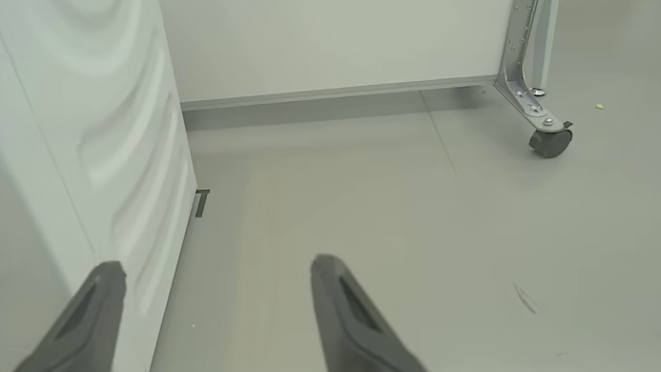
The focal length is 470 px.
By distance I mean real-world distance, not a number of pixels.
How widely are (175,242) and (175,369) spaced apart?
18.7 cm

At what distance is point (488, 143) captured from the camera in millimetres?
958

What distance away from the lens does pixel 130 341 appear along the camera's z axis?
1.513ft

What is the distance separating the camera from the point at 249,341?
22.94 inches

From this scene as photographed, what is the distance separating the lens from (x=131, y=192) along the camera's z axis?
493 mm

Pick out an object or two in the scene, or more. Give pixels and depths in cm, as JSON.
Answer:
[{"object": "washing machine", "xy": [39, 107], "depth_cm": 31.5}, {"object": "caster wheel", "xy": [550, 142], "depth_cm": 90.6}]

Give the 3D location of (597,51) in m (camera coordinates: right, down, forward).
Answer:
(0.614, -0.309, 1.261)

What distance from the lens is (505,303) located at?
0.653 meters

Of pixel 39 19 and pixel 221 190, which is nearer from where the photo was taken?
pixel 39 19

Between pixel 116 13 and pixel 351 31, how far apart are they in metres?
0.553

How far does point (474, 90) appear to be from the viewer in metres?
1.122

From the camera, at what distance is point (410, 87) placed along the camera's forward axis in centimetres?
103.0

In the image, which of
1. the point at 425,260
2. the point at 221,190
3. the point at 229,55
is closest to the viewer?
the point at 425,260

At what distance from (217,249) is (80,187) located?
0.366m

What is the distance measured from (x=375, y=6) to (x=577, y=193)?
46.4 centimetres

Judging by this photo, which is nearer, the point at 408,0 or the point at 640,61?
the point at 408,0

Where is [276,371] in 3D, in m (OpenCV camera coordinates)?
(-0.061, 0.224, 0.550)

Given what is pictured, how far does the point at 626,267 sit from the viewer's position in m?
0.704
